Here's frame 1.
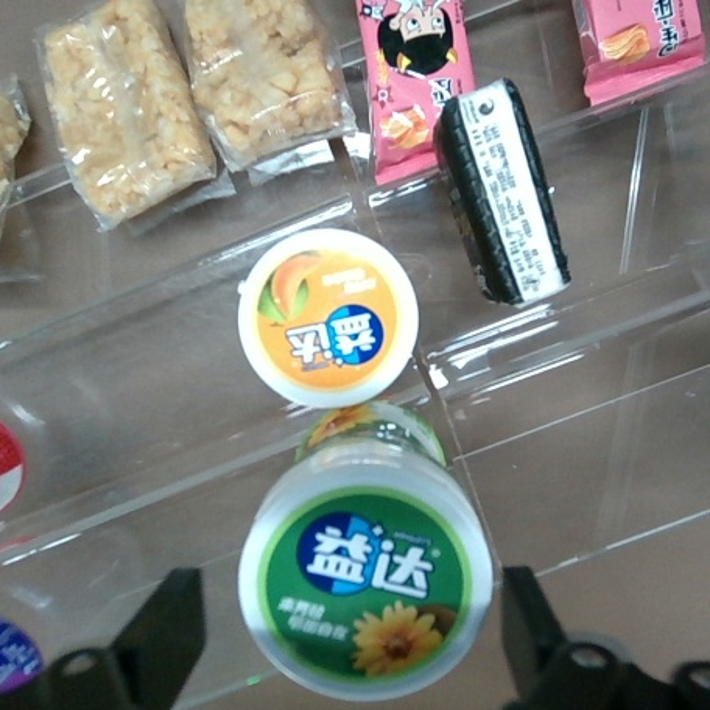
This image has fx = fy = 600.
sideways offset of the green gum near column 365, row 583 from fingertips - Right by 0.004 meters.
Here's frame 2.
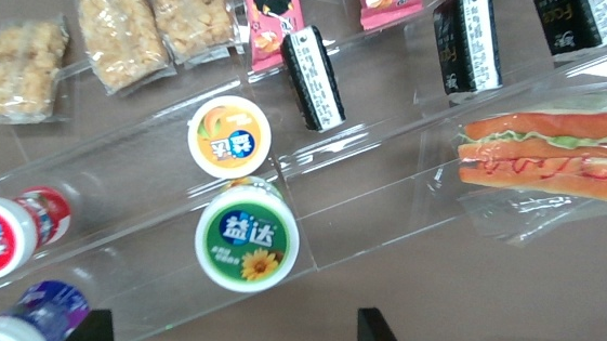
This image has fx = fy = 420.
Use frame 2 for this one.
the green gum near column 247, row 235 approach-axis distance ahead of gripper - 0.065 meters.
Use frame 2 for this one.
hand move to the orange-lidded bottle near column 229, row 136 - Left by 0.014 meters; up by 0.059 meters; forward by 0.129 meters.
